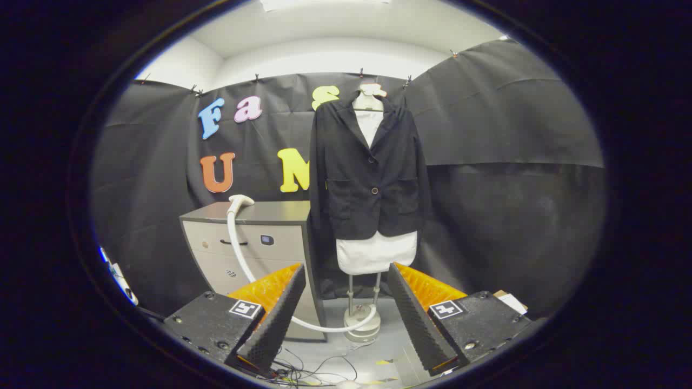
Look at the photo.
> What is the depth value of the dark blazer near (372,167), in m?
approx. 0.610 meters
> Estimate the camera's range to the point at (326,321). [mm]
approx. 918 millimeters
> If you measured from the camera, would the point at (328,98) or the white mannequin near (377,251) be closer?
the white mannequin near (377,251)
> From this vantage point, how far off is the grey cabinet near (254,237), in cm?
approx. 47.6 centimeters
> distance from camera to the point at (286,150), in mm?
approx. 971 millimeters
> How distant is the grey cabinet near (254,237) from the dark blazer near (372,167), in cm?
approx. 48.6 centimeters
